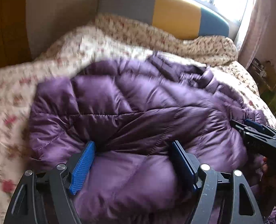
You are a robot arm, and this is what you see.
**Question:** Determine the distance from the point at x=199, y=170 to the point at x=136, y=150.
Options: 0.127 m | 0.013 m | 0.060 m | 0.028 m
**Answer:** 0.060 m

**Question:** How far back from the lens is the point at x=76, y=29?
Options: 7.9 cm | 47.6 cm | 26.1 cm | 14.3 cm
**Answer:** 47.6 cm

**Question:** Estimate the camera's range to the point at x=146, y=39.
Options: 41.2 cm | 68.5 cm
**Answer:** 68.5 cm

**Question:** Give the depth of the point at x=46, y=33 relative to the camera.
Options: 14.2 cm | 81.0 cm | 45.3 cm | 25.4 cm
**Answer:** 81.0 cm

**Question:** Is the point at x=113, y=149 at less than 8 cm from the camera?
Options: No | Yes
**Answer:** No

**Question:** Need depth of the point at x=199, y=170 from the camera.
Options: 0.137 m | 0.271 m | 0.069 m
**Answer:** 0.069 m

